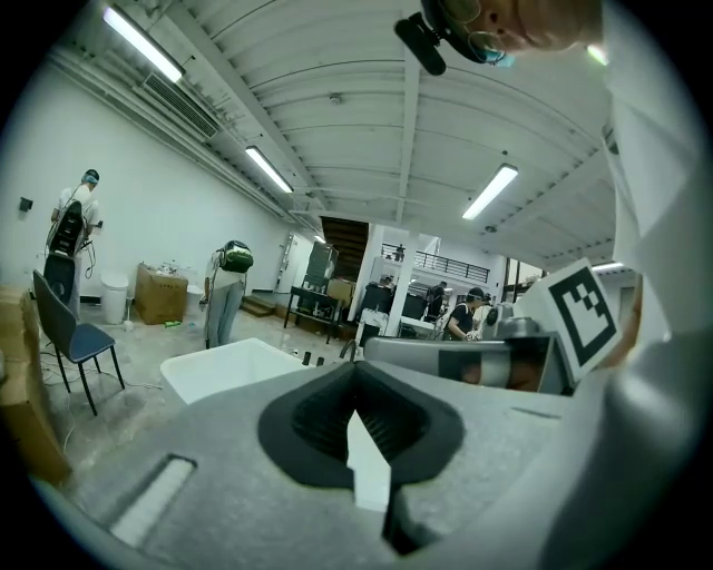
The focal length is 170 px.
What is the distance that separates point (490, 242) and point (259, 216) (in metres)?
5.48

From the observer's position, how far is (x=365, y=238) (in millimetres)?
4361

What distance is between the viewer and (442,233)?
10.888 ft

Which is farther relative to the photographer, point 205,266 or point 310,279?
point 310,279

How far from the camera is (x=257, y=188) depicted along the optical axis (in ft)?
9.72

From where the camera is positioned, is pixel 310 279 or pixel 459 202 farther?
pixel 310 279

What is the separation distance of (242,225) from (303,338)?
112.59 inches

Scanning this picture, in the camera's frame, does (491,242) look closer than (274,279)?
Yes

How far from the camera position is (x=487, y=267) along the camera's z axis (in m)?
7.89

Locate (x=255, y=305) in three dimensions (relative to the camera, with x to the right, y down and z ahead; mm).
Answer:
(-2335, 551, 3559)

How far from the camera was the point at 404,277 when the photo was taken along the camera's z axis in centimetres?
331.0

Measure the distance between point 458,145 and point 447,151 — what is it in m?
0.17

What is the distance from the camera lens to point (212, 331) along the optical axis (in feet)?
5.00

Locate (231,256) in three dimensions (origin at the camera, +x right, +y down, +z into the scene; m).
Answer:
(-1.269, -0.259, 1.473)

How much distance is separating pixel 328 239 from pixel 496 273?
29.888 ft

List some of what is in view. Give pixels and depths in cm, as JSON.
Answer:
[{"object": "tub", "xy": [223, 366], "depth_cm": 82.2}]

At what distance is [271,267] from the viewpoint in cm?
463.9

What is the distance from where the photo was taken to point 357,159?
2089mm
